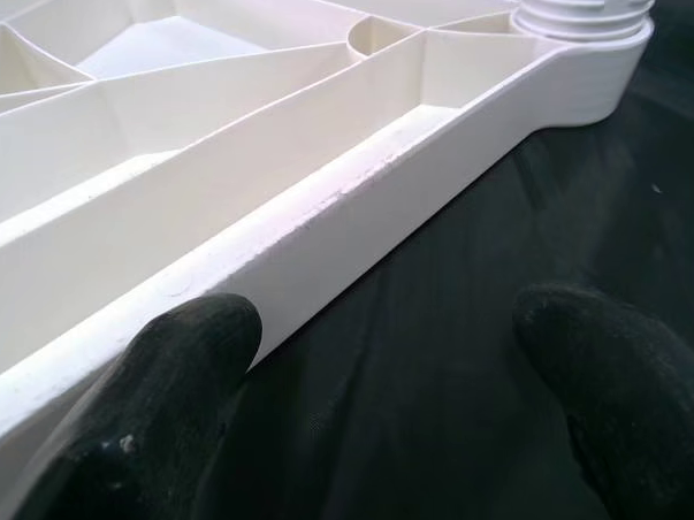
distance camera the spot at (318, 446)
107 mm
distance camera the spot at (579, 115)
192 mm
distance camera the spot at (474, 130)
148 mm
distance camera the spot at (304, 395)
116 mm
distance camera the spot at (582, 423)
78 mm
